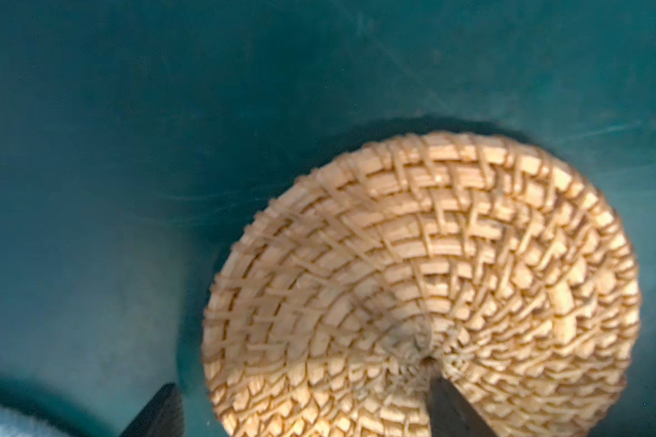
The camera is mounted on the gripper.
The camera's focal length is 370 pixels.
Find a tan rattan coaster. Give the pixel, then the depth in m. 443,267, 0.084 m
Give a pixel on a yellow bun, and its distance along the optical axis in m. Not in frame
